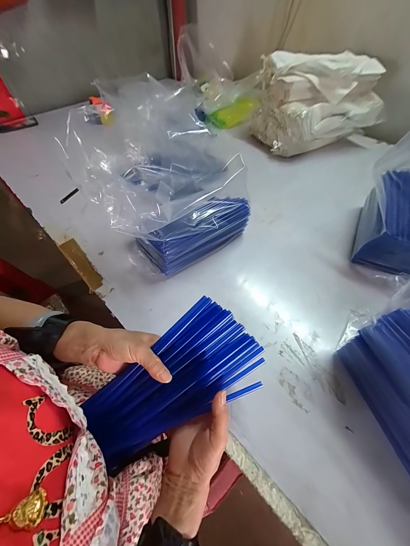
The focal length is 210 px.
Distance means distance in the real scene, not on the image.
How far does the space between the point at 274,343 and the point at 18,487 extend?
0.371 metres

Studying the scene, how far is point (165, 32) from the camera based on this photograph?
131.0 centimetres

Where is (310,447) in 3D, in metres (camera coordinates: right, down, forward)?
(0.161, 0.265, 0.315)

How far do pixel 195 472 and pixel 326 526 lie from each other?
19.3 centimetres

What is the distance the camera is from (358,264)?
1.660ft

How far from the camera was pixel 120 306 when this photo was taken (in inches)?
17.79

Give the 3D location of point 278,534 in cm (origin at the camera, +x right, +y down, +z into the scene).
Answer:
(27.0, 96.1, 76.5)

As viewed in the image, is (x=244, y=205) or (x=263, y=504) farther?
(x=263, y=504)

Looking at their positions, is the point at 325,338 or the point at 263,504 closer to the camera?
the point at 325,338

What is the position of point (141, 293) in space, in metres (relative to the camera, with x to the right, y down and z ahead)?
(-0.142, 0.047, 0.469)

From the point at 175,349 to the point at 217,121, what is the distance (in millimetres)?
1060

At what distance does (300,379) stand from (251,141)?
1.008 m

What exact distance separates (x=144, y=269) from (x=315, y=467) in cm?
47.0

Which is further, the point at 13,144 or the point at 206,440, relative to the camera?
the point at 13,144

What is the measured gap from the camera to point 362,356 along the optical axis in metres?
0.322

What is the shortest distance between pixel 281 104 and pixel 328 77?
0.494ft

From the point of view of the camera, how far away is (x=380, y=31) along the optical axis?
937 mm

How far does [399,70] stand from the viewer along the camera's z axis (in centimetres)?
79.7

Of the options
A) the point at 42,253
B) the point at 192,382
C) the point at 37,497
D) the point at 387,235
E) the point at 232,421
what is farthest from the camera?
the point at 42,253

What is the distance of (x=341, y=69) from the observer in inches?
25.96

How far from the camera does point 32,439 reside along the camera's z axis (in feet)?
0.571

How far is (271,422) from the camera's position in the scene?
338mm

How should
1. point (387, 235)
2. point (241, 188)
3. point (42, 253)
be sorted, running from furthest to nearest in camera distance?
point (42, 253)
point (241, 188)
point (387, 235)
